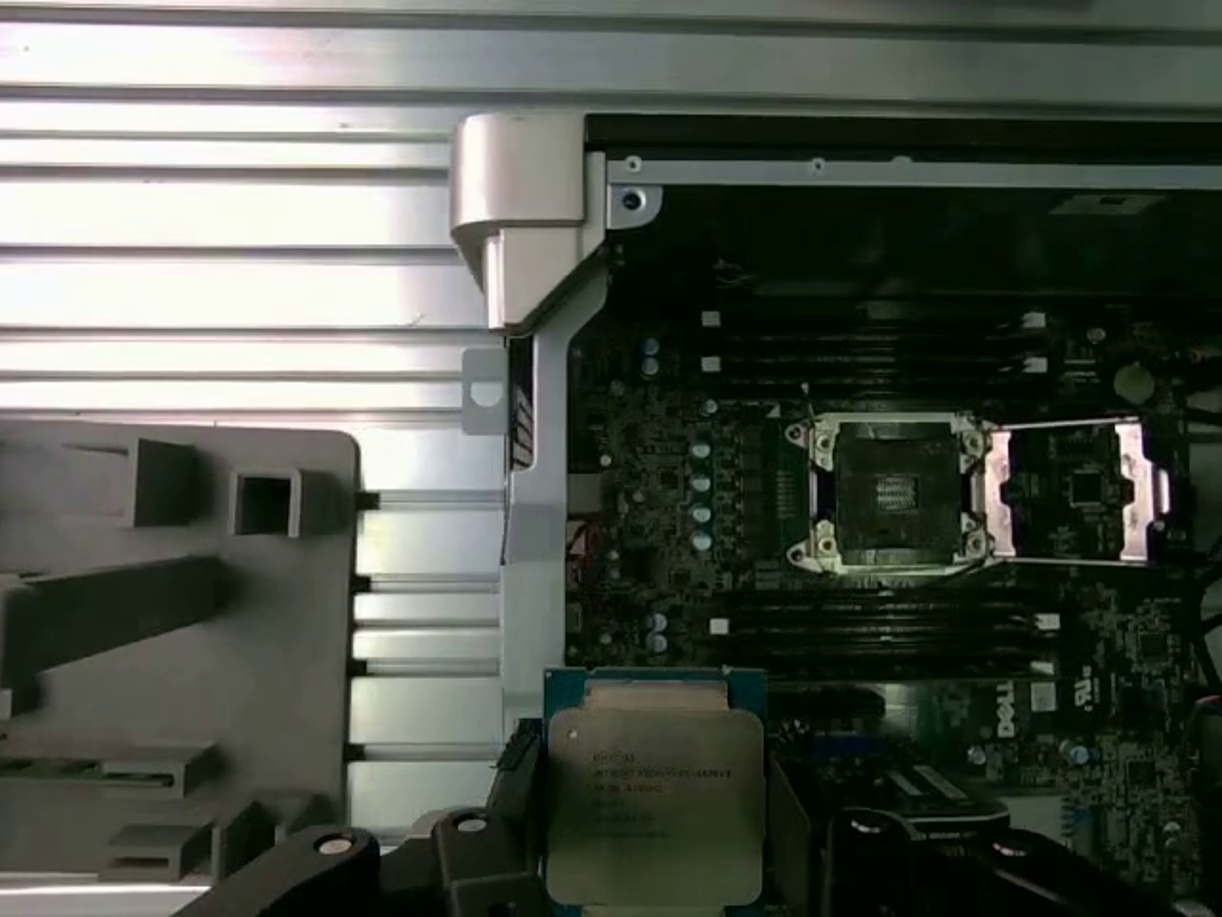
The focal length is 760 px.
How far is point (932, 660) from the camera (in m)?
0.345
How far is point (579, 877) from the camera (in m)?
0.147
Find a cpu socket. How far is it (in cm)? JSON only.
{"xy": [898, 478], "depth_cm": 35.0}
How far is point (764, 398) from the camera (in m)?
0.351
